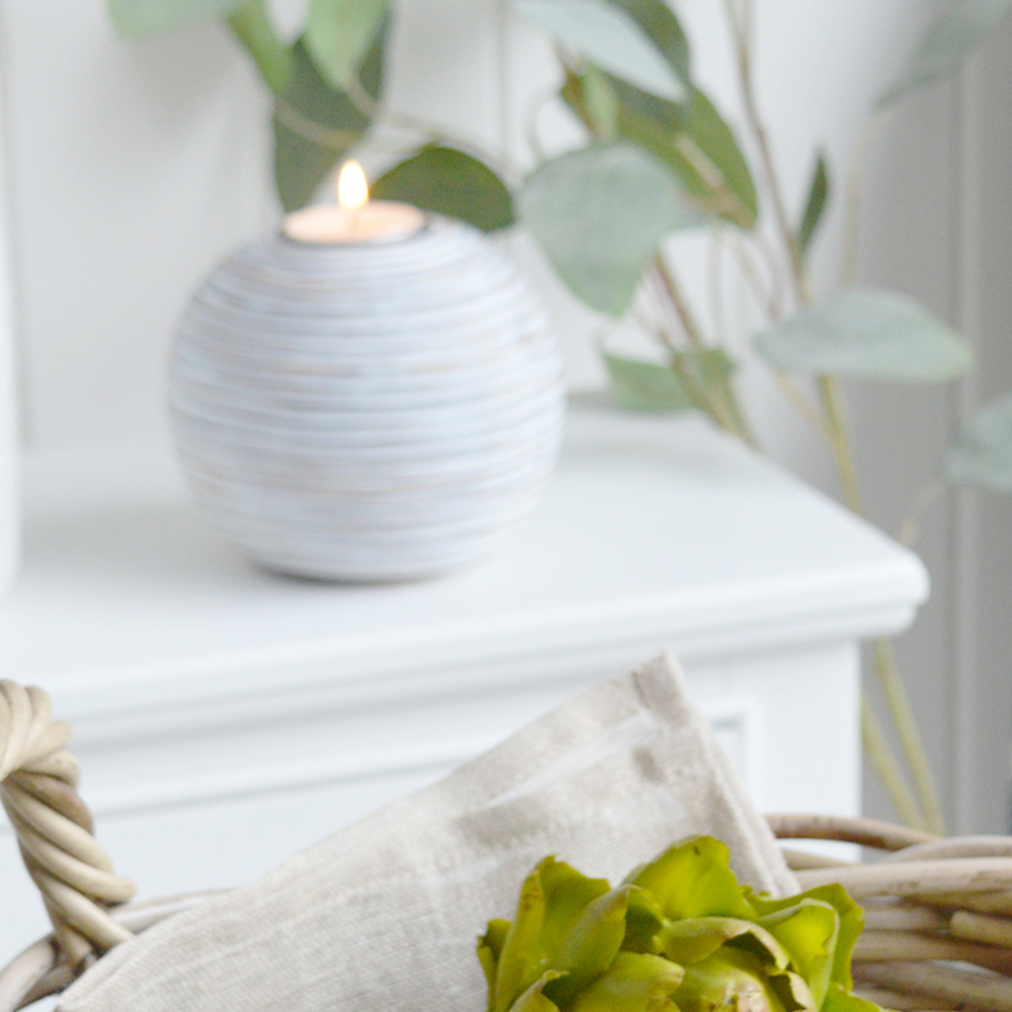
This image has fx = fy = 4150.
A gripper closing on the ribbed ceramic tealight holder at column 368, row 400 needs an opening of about eleven centimetres.
